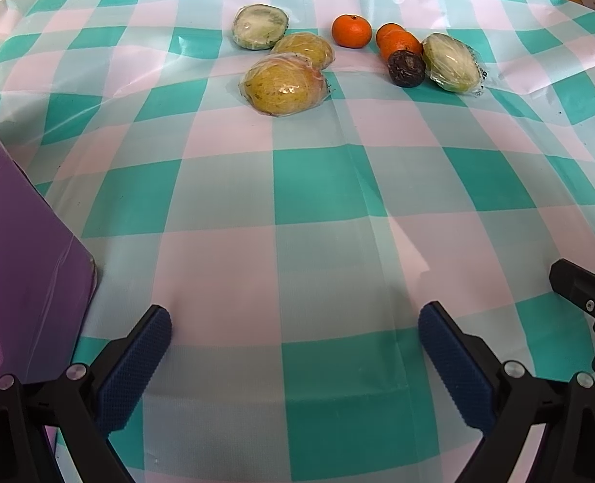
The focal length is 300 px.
How far are the surface at x=95, y=139 and the dark wrinkled fruit at x=406, y=69 from each other?
10.6 inches
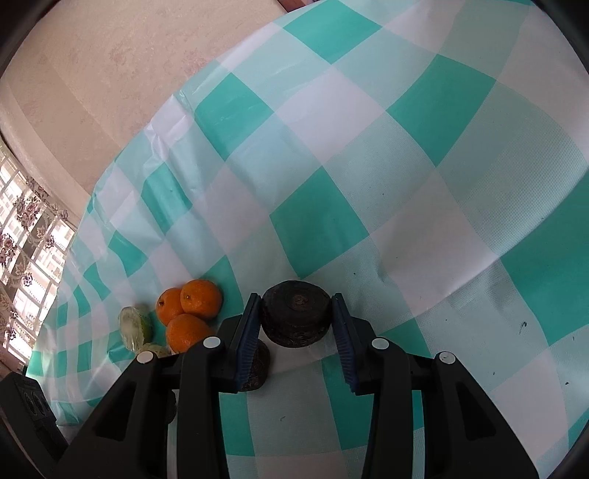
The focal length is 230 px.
How far are the surface at x=273, y=288 and the surface at x=388, y=188 from each other?
3.4 inches
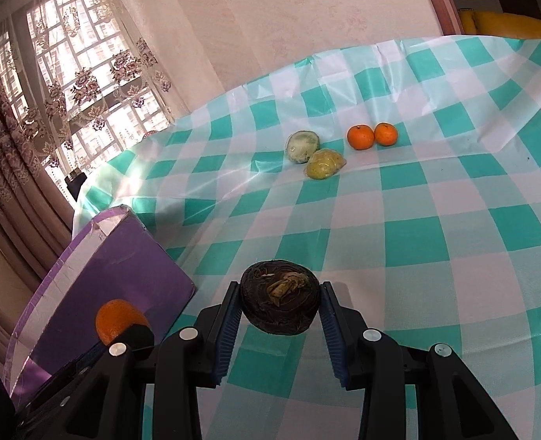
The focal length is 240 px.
How far are the dark brown fruit at x=281, y=303 and the teal-and-white checked tablecloth at x=455, y=220 from each other?
7.4 inches
